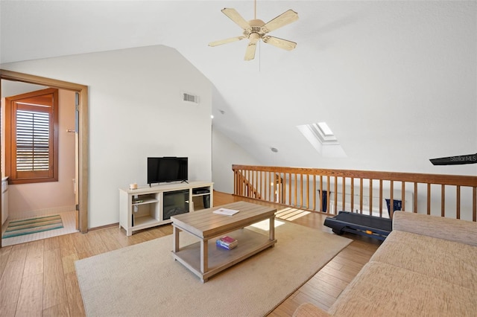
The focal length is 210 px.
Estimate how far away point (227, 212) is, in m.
2.49
